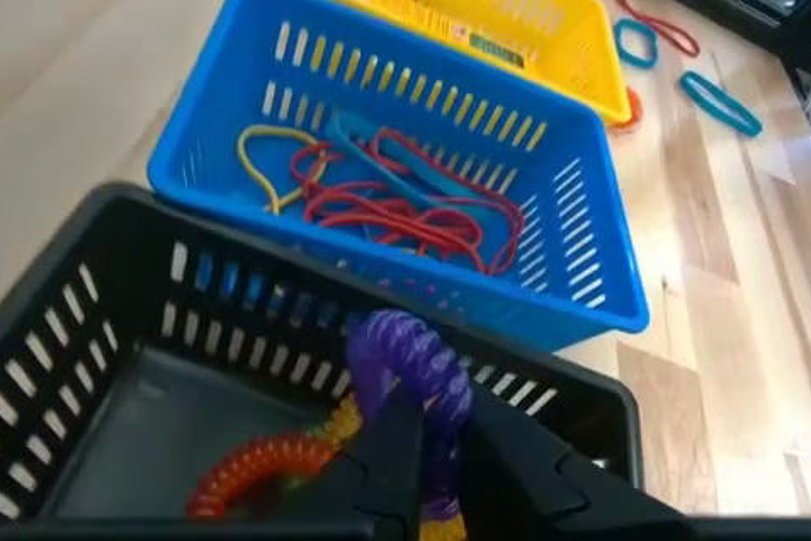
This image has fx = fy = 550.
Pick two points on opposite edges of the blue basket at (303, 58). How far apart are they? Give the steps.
Physical size ≈ 15.1 cm
Edges: (190, 76), (633, 255)
Size in the image = √((633 - 190)² + (255 - 76)²) = 478 px
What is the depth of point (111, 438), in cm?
15.2
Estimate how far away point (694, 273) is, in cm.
30.0
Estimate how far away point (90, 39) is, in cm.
22.9
